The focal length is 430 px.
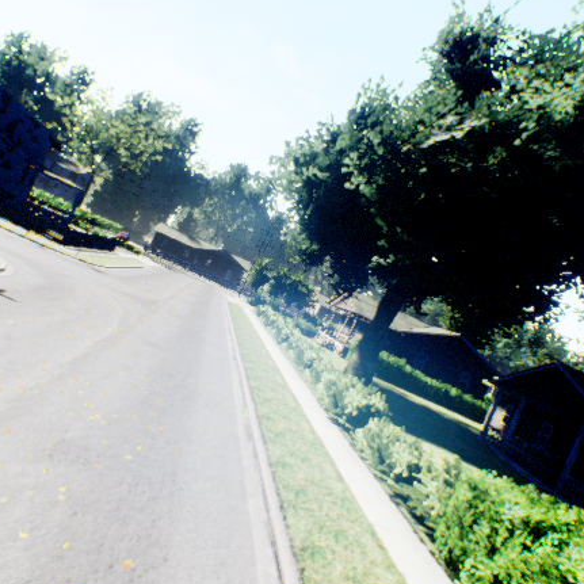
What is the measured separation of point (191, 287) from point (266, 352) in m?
22.7

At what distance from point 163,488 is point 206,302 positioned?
29595mm

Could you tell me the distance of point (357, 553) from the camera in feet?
22.5

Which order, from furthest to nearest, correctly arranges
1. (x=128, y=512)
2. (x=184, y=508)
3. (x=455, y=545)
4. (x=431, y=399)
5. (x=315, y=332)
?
(x=315, y=332) → (x=431, y=399) → (x=455, y=545) → (x=184, y=508) → (x=128, y=512)

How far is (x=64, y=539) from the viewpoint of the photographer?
4.40 meters

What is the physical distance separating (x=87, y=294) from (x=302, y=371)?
32.7 ft

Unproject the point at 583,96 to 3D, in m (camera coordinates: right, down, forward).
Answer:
(10.98, -7.44, 17.06)

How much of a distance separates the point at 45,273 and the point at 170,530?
14.8 m

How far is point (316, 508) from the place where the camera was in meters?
7.68

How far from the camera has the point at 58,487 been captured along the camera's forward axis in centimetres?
511

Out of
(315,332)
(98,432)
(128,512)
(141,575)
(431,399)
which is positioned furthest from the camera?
(315,332)

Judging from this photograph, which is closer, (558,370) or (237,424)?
(237,424)

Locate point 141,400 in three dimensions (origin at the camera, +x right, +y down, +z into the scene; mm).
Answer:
(-3155, 2248, 8905)

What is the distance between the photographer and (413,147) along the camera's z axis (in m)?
19.1

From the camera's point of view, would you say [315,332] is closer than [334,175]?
No

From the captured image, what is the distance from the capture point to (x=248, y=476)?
792 cm

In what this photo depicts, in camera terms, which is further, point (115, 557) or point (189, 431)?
point (189, 431)

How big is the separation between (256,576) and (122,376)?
5767mm

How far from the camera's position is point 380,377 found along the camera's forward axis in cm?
4046

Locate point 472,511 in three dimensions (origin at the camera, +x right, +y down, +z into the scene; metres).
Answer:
(3.33, 4.10, 8.59)

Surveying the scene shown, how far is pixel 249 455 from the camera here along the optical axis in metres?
8.85

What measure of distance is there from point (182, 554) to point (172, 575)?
0.38m

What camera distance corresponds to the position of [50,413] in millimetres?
6632
